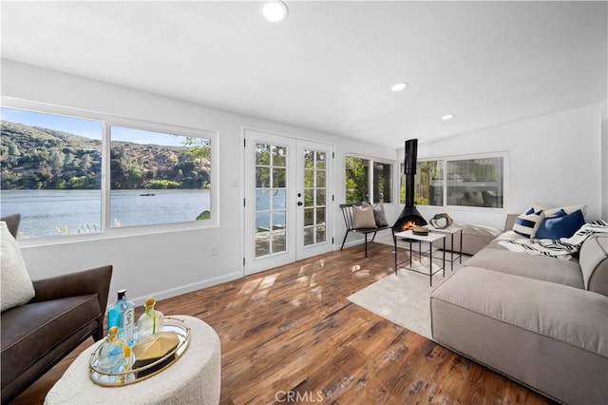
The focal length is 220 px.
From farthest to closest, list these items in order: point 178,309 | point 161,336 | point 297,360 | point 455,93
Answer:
point 455,93
point 178,309
point 297,360
point 161,336

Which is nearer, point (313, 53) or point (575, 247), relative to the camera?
point (313, 53)

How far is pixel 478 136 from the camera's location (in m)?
4.39

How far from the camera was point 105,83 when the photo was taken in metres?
2.08

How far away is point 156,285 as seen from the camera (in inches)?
92.5

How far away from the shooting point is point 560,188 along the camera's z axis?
11.6 ft

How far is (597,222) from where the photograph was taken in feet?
8.55

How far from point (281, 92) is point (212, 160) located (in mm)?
1157

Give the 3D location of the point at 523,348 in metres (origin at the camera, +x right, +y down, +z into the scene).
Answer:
(1.28, 0.85, 1.31)

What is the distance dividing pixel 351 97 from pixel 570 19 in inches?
65.3

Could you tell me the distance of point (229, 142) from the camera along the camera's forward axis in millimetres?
2832

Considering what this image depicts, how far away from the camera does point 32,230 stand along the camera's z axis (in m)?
1.88

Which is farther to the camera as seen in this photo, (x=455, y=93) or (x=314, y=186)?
(x=314, y=186)

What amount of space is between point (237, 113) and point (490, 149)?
460cm

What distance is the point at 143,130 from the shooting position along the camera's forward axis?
92.2 inches

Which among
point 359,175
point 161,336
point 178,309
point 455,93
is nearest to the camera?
point 161,336

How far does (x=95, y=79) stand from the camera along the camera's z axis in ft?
6.63

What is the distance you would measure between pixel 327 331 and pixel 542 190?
14.3 ft

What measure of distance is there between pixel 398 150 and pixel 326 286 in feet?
14.2

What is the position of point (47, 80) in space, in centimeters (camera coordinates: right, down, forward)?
(-212, -101, 185)

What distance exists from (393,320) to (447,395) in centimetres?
72

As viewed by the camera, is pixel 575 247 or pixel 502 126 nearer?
pixel 575 247

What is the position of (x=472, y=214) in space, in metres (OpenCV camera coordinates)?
(3.41, 0.24, 4.54)
